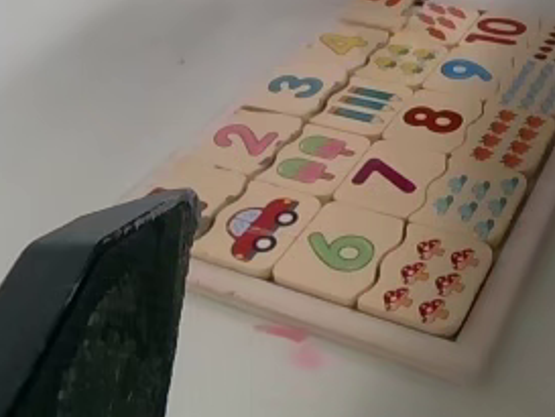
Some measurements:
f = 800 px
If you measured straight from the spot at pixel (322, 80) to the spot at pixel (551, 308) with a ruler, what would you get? approx. 13.5 cm
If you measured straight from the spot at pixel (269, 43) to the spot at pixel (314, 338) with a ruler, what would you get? approx. 16.9 cm
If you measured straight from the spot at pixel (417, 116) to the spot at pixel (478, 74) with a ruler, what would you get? approx. 3.8 cm
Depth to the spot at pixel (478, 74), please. approx. 30.1 cm
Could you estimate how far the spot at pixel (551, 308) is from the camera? approx. 21.2 cm
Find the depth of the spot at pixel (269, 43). approx. 34.6 cm
